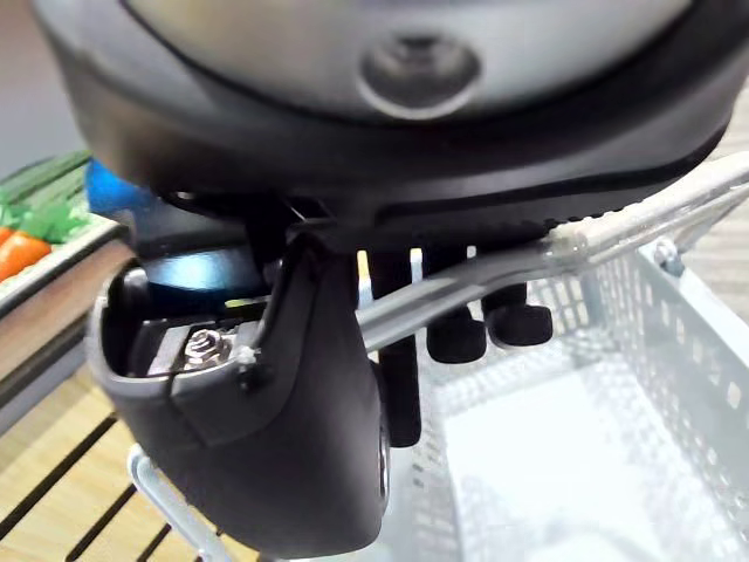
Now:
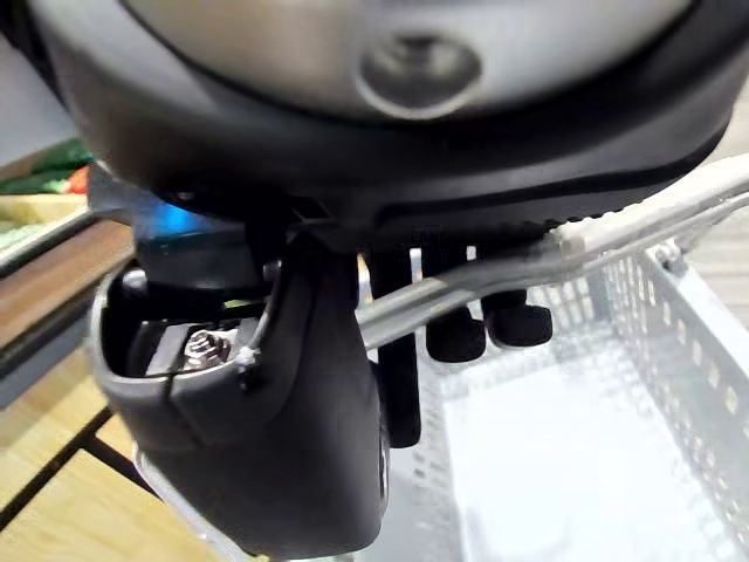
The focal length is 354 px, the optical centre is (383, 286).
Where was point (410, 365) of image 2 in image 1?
on the gripper
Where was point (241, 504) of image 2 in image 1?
on the gripper
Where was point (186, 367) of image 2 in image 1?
on the gripper
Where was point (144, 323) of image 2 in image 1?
on the gripper
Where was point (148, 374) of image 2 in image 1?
on the gripper
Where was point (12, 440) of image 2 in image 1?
hidden
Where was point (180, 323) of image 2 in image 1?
on the gripper
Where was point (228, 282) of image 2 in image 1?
on the gripper
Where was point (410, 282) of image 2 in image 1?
on the gripper
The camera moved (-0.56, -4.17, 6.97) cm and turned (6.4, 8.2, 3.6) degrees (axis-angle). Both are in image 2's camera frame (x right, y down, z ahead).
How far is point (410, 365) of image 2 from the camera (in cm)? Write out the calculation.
Match in image 1: it moves with the camera, so can't triangulate
Depth by eye ≈ 11.6 cm
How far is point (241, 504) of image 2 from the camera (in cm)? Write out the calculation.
Match in image 1: it moves with the camera, so can't triangulate
Depth by eye ≈ 6.2 cm
